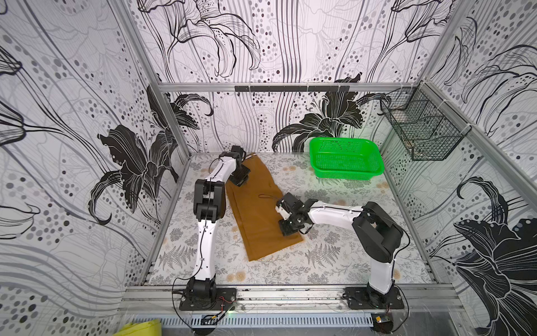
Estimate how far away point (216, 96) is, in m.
0.992
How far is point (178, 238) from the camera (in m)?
0.910
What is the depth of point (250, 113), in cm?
107.4
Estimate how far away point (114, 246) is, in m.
0.722
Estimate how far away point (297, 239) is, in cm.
89.3
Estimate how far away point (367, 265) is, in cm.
82.9
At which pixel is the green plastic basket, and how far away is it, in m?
(332, 158), 1.211 m
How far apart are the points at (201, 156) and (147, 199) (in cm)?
41.8
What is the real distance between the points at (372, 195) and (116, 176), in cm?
112.2
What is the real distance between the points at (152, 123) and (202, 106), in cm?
24.4
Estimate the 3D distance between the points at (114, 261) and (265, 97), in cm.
90.6
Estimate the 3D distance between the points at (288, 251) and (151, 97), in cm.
91.3
